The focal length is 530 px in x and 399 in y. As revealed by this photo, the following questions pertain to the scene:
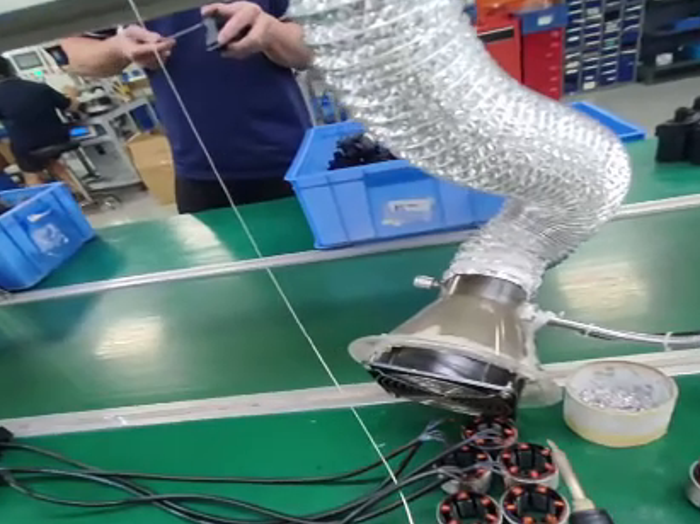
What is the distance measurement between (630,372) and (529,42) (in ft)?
13.423

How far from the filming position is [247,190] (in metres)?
1.226

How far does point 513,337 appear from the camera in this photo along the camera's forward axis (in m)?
0.435

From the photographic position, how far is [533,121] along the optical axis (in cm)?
35.3

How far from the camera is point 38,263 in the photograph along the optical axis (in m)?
1.105

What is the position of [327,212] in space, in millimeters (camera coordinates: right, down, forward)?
(-38, -102, 904)

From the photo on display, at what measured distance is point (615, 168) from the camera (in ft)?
1.336

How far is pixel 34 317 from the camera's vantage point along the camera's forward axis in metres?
1.054

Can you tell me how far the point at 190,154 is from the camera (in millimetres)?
1352

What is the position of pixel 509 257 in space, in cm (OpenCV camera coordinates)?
(13.6, -0.4, 46.6)

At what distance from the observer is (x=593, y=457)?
15.93 inches

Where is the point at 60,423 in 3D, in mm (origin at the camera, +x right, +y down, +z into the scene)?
(-350, 256, 604)

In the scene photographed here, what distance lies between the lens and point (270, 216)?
1.257 m
